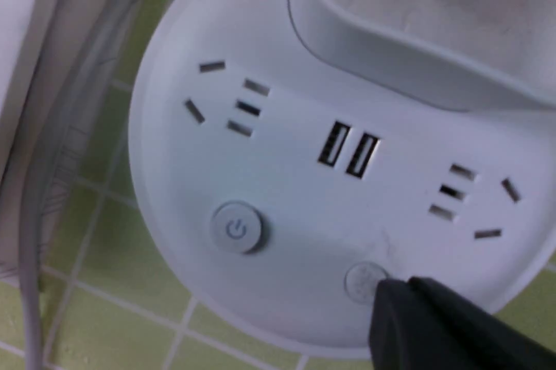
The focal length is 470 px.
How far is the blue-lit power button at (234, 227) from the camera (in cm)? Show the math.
Physical span ≈ 1.5 cm
Edge pixels: (210, 227), (261, 227)
Span in pixels = 261 - 210 = 51 px
Distance from the camera = focal length · physical span / span in pixels = 470 · 1.5 / 51 = 13.8 cm
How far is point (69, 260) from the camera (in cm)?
18.4
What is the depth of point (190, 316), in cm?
18.2
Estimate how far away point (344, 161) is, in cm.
13.5
